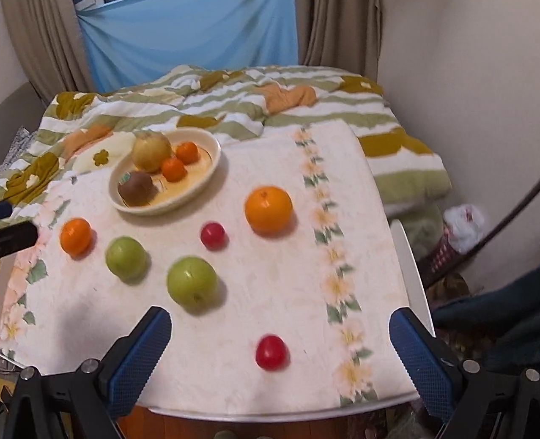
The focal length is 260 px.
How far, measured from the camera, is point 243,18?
3.863 feet

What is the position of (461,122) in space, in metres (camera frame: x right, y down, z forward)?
(0.614, -0.332, 0.633)

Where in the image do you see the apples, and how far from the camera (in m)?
(125, 257), 0.270 m

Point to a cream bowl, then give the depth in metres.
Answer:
[215,155], 0.400 metres

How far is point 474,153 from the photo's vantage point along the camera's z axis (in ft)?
1.96

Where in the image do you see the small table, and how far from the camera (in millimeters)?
[407,270], 252 millimeters

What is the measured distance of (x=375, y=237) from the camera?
0.30m

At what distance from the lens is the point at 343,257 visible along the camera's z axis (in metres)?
0.30

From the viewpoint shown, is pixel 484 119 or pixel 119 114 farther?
pixel 119 114

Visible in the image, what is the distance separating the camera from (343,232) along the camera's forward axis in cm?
32.0

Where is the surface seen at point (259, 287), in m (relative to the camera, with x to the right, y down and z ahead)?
(-0.012, 0.076, 0.281)

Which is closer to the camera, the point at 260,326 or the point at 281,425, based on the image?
the point at 260,326

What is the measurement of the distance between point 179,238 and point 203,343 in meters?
0.14

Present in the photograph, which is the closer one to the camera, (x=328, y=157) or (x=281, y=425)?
(x=328, y=157)

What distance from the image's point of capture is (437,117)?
2.492ft

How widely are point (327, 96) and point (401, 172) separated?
0.56 m

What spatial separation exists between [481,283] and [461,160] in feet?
1.32

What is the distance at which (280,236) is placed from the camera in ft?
1.06

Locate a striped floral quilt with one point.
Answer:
[236, 96]

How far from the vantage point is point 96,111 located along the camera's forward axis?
84.6 cm

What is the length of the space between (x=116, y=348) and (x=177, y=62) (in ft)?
5.66
